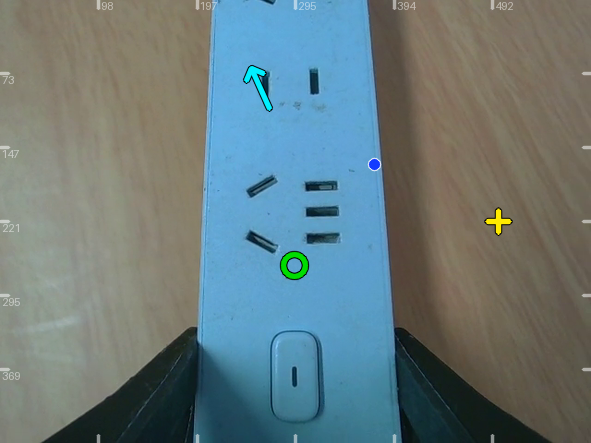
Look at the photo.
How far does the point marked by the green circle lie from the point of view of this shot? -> About 82 mm from the camera.
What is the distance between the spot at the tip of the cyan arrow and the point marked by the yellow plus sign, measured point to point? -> Straight line: 88 mm.
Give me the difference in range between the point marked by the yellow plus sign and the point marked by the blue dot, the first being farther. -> Around 26 mm, I think.
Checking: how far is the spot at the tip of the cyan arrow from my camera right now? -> Estimated at 96 mm.
